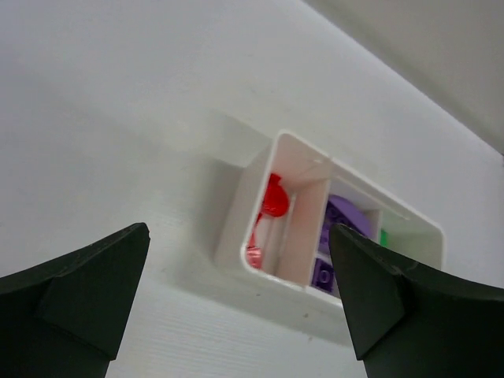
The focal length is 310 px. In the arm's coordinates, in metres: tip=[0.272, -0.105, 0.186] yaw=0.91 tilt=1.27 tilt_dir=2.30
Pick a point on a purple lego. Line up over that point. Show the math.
Purple lego: at (340, 210)
Going straight down, the gripper lands at: (155, 263)
Error right in the image ≈ 0.196 m
Error up in the image ≈ 0.067 m
Image right, in the arm's axes = (cos(yaw), sin(yaw)) = (cos(0.91), sin(0.91)) = (0.614, 0.790)
Image up, in the arm's axes = (-sin(yaw), cos(yaw)) = (-0.790, 0.614)
Move = error right · image right + error up · image up = 0.196 · (0.614, 0.790) + 0.067 · (-0.790, 0.614) = (0.067, 0.196) m
Target = tip + move = (0.272, -0.105) + (0.067, 0.196) = (0.339, 0.091) m
Length of the move = √(0.067² + 0.196²) = 0.207 m
Lined up to begin with (within 0.02 m)? 0.207 ≥ 0.02, so no
